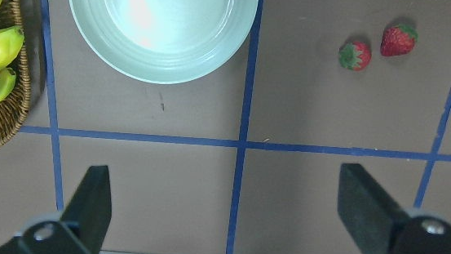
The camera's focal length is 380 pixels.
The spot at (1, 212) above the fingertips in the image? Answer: No.
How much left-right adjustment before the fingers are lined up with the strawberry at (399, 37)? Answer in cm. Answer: 19.4 cm to the right or so.
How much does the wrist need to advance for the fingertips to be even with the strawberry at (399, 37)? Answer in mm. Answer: Looks like 255 mm.
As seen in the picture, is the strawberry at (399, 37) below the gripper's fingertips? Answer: No.
